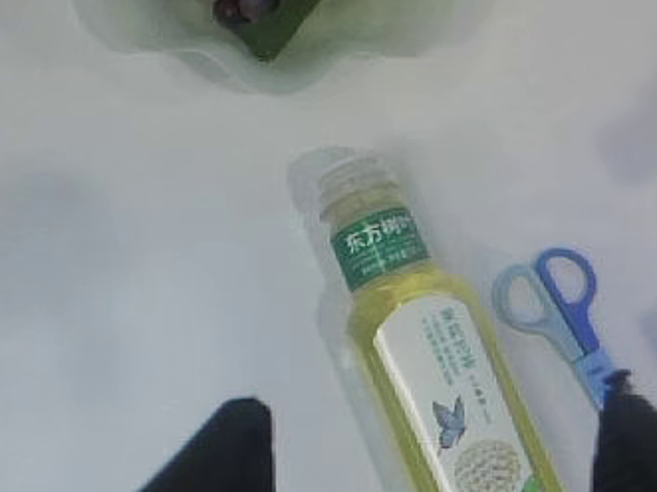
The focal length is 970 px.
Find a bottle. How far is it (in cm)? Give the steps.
Location: (419, 330)
Edge pixels: (378, 400), (498, 348)
Apparent size = sqrt((498 - 378)**2 + (400 - 348)**2) = 131 px
True size ~ 5.7 cm
Depth = focal length * true size / apparent size = 970 * 5.7 / 131 = 42.2 cm
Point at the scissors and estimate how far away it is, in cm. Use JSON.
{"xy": [564, 320], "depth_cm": 48.7}
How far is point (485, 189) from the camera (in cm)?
50.7
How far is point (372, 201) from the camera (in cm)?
44.8
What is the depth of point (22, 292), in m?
0.471
